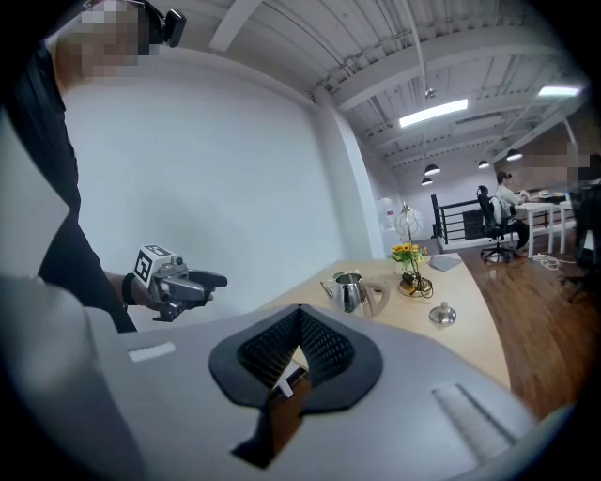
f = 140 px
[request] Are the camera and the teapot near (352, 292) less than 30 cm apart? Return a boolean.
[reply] False
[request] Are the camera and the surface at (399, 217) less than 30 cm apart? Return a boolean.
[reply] False
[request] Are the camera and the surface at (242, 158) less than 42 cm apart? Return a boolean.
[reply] False
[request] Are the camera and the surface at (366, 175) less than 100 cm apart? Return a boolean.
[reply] False
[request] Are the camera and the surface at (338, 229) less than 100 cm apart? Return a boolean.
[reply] False
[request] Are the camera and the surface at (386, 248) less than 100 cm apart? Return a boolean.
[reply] False
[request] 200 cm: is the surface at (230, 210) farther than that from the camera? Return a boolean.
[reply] False
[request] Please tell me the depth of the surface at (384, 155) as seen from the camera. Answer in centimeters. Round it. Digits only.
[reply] 385
